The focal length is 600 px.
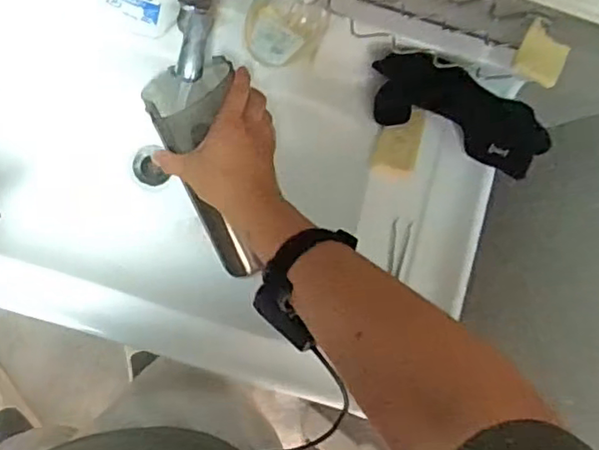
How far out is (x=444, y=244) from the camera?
807 millimetres

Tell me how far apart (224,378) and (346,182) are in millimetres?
294

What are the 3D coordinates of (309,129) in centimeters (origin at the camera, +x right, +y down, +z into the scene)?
(0.7, -12.8, 81.3)

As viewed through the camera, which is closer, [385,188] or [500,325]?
[385,188]

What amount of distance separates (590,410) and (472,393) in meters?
0.466

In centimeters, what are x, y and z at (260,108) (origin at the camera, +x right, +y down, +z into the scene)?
(-4.5, -12.5, 64.3)

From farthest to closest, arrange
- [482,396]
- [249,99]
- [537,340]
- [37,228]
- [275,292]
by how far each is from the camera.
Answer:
[537,340]
[37,228]
[249,99]
[275,292]
[482,396]

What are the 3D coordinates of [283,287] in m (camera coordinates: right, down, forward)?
(-0.017, 0.052, 0.521)

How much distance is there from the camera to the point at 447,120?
0.817 meters

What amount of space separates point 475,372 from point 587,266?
50.9 centimetres

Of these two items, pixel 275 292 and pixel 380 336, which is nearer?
pixel 380 336

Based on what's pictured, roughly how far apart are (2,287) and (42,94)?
277mm

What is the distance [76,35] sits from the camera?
0.765 meters

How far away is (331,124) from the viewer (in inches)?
31.92

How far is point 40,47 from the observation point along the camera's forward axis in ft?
2.454

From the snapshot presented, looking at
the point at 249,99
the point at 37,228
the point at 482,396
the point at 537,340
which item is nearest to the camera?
the point at 482,396

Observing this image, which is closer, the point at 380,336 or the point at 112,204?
the point at 380,336

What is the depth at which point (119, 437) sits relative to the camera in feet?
1.577

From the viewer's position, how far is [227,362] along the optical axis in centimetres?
74.7

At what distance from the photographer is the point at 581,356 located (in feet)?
2.726

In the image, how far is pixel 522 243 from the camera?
0.952 m

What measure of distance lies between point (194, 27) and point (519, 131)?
16.45 inches

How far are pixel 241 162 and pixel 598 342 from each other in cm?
49.4
